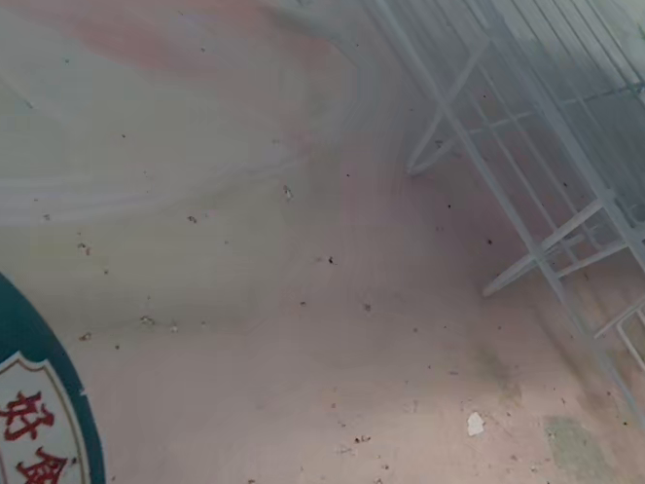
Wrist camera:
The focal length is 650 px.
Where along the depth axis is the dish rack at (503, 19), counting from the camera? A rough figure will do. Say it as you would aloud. Forty-eight centimetres.
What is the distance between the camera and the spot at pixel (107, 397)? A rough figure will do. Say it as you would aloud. Twenty-six centimetres.
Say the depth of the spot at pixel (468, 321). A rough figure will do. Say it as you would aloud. Thirty-three centimetres.
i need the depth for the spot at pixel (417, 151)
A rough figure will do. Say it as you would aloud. Thirty-seven centimetres.
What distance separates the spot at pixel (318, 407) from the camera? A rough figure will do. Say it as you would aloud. Twenty-eight centimetres.
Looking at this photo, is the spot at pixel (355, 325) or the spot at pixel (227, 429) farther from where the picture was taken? The spot at pixel (355, 325).
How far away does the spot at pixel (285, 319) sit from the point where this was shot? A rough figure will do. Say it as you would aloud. Thirty centimetres.
